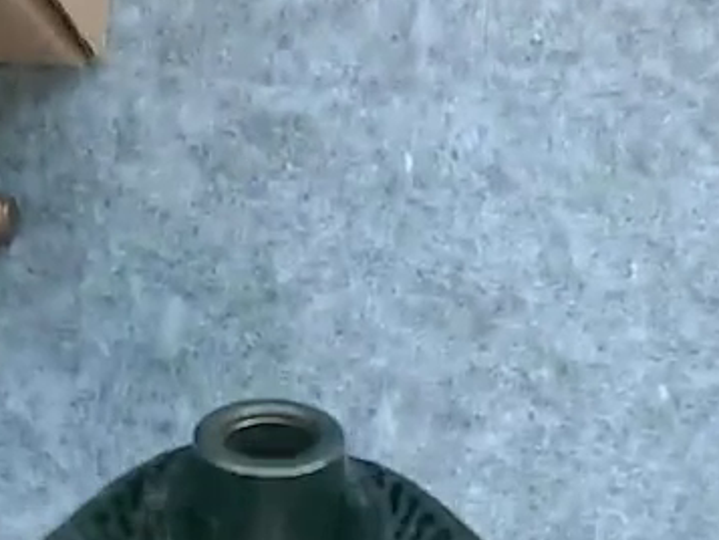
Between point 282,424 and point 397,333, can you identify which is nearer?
point 282,424

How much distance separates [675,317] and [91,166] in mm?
115

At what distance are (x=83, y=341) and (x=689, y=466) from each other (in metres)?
0.115

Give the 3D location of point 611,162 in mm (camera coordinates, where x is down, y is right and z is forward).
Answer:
(-21, 48, 174)

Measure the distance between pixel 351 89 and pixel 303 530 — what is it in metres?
0.096

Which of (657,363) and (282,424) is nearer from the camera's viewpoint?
(282,424)

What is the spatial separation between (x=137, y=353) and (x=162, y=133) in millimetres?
43

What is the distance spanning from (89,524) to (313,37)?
0.356 feet

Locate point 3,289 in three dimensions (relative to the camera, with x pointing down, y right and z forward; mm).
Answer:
(4, -68, 175)

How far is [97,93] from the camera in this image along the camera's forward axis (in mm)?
181

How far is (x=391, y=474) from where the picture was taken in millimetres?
121

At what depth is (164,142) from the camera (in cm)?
17.9

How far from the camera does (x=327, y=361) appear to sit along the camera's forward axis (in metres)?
0.170

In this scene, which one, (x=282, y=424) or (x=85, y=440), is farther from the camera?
(x=85, y=440)

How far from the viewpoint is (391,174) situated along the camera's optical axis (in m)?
0.176

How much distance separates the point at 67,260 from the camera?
0.176m

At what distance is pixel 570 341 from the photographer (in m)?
0.169

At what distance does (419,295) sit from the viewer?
0.563 feet

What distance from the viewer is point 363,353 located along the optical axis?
170 mm

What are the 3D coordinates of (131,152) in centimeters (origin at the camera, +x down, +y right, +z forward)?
(-2.3, -4.4, 17.9)
